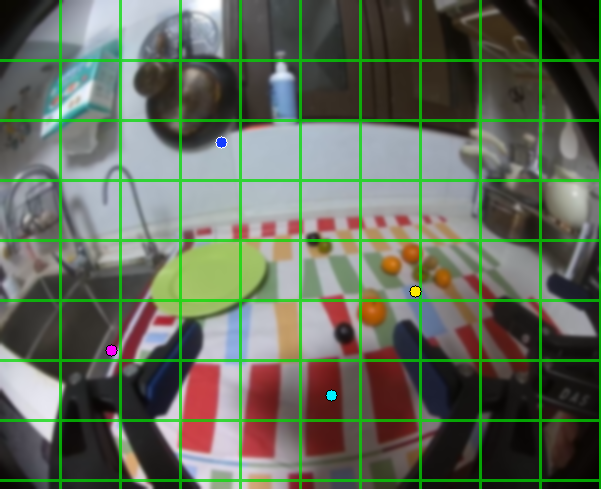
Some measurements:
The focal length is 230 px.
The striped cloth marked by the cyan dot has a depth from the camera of 21.4 cm.
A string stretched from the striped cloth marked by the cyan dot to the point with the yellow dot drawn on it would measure 22.2 cm.
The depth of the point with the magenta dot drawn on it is 26.5 cm.
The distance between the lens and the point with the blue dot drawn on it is 46.1 cm.
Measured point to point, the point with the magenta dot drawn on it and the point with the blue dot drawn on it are 48.0 cm apart.
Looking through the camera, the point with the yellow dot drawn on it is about 34.2 cm away.
